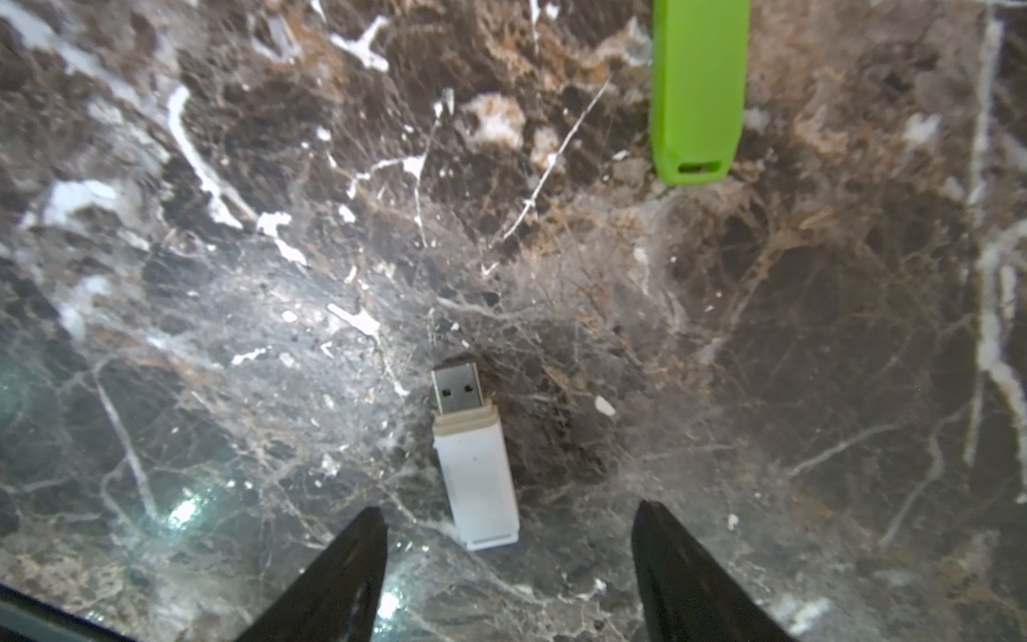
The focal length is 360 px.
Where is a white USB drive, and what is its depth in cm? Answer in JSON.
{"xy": [475, 472], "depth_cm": 9.9}
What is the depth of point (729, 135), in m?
0.083
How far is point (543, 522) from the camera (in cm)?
11.2
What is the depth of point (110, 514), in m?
0.109
